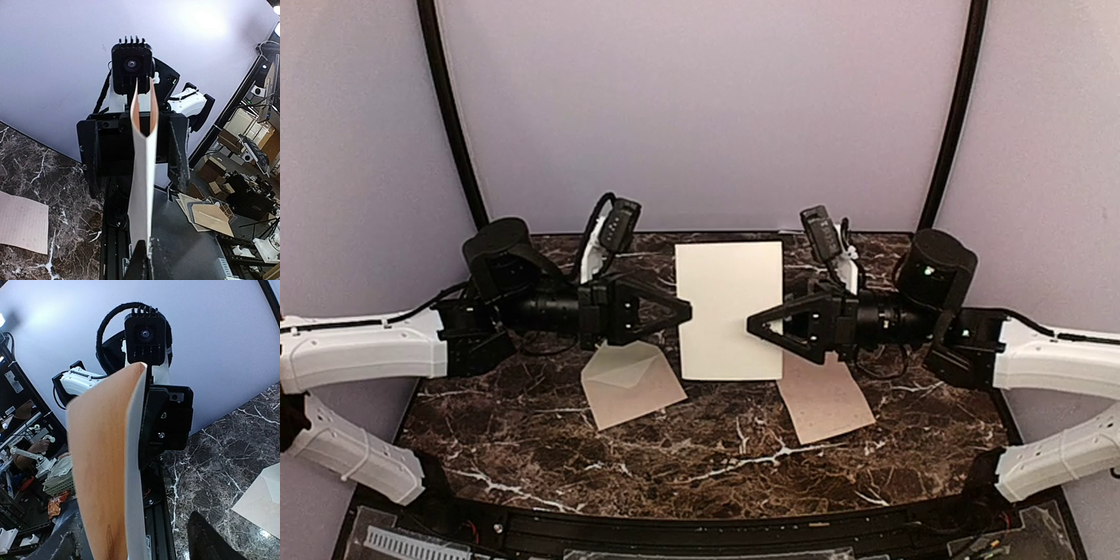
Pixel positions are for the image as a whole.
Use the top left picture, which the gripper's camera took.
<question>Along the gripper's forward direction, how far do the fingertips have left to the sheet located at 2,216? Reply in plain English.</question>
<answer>Looking down the gripper's axis, the fingertips are behind the sheet located at 2,216 by 17.9 cm.</answer>
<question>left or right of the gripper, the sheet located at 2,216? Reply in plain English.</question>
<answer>For alignment with the sheet located at 2,216, the direction of travel is left.</answer>
